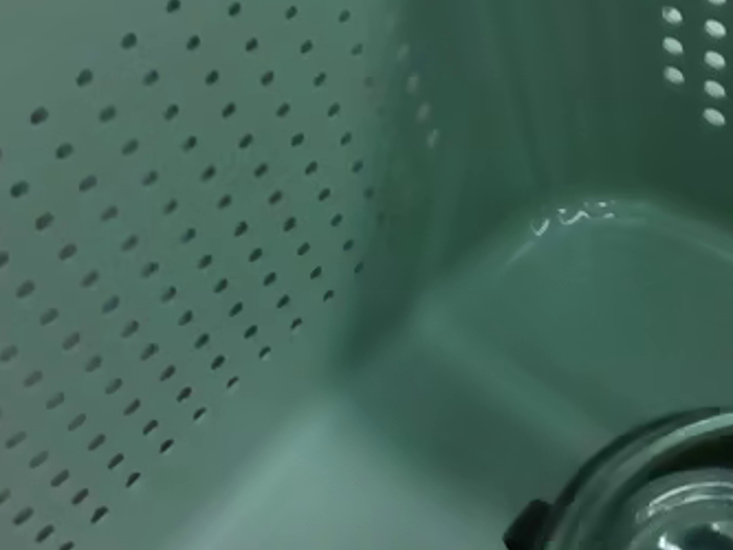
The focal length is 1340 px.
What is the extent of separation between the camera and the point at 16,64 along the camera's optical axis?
21.9 centimetres

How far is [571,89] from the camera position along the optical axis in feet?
1.031

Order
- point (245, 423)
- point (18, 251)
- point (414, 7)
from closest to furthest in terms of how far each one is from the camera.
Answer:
1. point (18, 251)
2. point (414, 7)
3. point (245, 423)

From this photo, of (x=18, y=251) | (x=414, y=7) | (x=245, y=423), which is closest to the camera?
(x=18, y=251)

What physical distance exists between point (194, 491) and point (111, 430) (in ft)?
0.138

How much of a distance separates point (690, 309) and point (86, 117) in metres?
0.162

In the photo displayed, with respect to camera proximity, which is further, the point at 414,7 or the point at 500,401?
the point at 500,401

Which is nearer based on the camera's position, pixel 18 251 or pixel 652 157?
pixel 18 251

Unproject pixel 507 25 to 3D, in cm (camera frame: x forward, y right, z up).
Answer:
(29.6, 3.1, 5.6)

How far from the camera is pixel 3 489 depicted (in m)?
0.277

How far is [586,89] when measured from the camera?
31.4 cm

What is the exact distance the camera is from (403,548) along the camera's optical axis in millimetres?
317

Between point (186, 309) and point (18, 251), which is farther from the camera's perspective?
point (186, 309)

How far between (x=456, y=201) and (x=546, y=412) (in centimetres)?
5.6

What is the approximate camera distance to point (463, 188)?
330 mm

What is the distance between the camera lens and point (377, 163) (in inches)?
11.94

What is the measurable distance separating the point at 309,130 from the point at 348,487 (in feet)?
0.314

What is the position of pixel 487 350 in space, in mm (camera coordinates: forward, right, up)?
(338, 31, -19)

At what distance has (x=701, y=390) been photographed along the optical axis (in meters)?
0.318

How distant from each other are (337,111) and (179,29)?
0.172ft

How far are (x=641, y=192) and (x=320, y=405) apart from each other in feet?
0.324

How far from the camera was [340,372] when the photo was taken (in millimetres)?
341

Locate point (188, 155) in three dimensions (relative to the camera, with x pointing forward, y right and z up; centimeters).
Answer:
(25.8, -3.4, 2.3)
